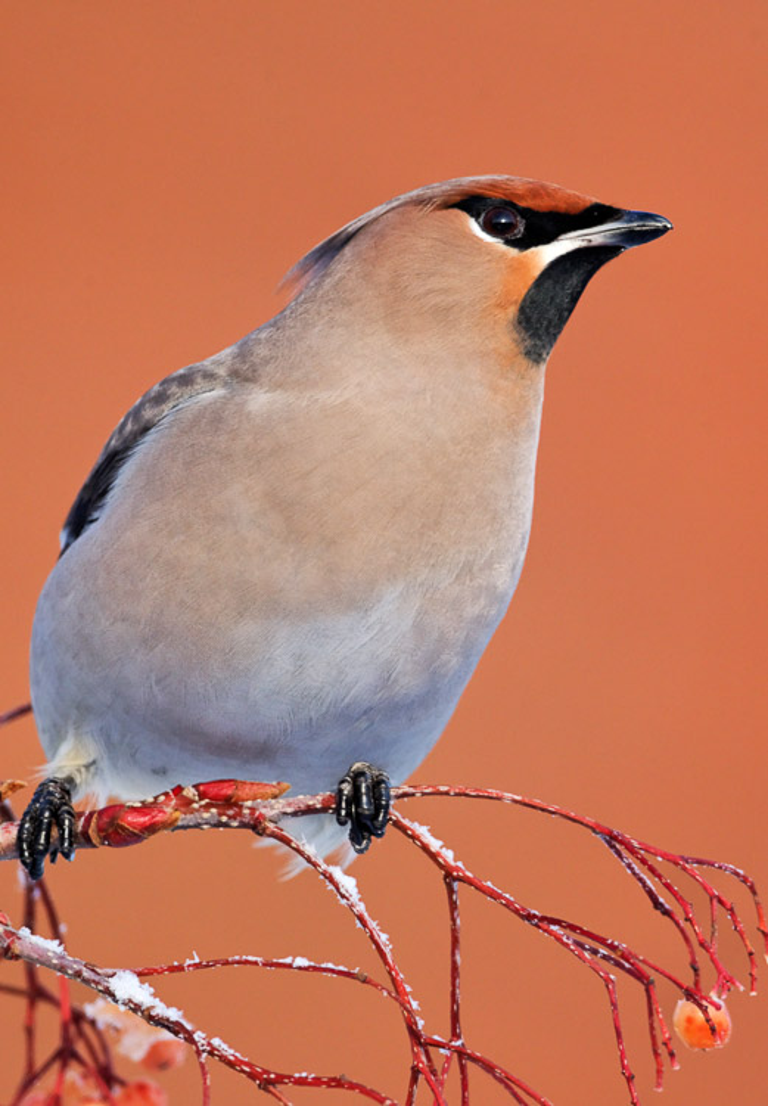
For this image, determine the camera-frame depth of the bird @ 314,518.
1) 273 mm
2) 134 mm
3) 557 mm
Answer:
1
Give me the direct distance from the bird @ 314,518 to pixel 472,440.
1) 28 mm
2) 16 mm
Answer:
1
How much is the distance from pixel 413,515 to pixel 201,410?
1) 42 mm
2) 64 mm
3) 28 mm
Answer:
1
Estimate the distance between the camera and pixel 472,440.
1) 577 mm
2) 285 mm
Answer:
2
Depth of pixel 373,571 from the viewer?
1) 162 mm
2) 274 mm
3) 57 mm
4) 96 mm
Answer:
2
